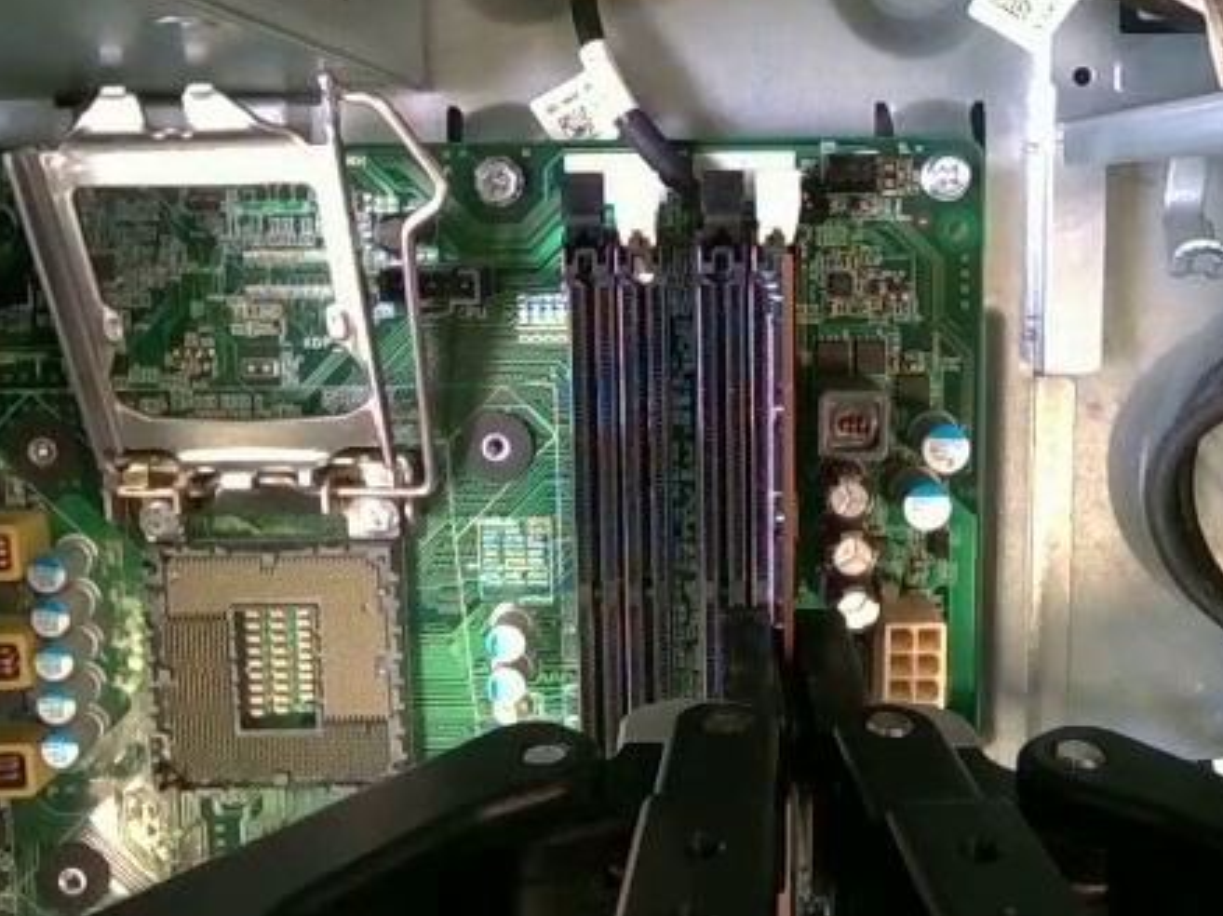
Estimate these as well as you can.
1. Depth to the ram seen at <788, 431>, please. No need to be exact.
Measured from the camera, the ram seen at <788, 431> is 16cm away.
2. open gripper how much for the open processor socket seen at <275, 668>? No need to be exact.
Width-wise, the open processor socket seen at <275, 668> comes in at 4cm.
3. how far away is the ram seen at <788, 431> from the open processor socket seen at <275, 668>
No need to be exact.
The distance of the open processor socket seen at <275, 668> from the ram seen at <788, 431> is about 10cm.
